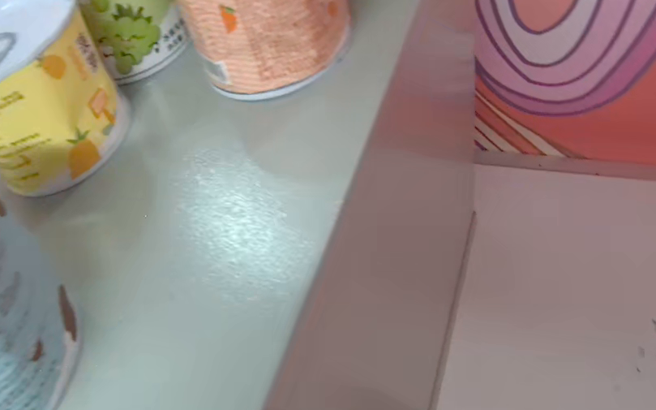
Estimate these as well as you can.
1. How far away from the viewer does the green grape-label can seen at (121,2) sit, in millimeters? Answer in JSON.
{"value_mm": 248}
2. Would you say point (546,405) or point (56,282) is farther from the camera? Answer in JSON.
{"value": "point (546,405)"}
3. what is distance of point (8,20) to the camera
Answer in millimeters. Answer in JSON.
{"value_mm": 221}
4. Looking at this photo, what's the depth of point (23,285), in millimeters? Answer in JSON.
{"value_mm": 151}
5. Kindly provide the distance between the green grape-label can seen at (121,2) and point (56,282). Answer in millimeters. Answer in JSON.
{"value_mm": 141}
6. Is point (314,263) in front of point (350,44), as seen from the camera? Answer in JSON.
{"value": true}
7. Estimate the camera's range to point (329,160). Answer in millimeters. Answer in JSON.
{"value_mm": 216}
8. What's the 3D distance point (8,20) to point (23,285), in millimeters? Answer in JSON.
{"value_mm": 136}
